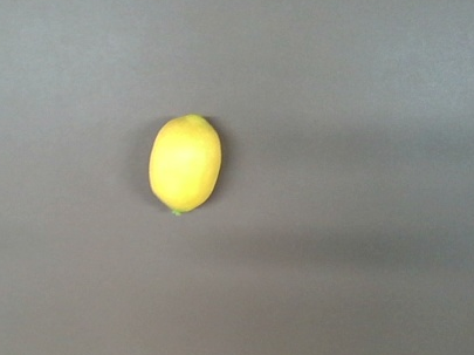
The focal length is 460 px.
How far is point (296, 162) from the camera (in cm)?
42.9
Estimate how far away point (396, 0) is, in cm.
38.3
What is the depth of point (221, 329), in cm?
48.9
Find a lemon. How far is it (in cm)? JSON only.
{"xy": [186, 151], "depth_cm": 37.7}
